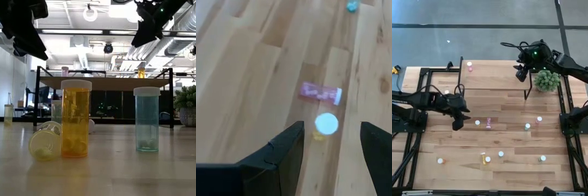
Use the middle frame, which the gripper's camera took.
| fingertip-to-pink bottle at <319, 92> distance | 18.3 cm |
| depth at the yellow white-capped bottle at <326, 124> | 21.1 cm |
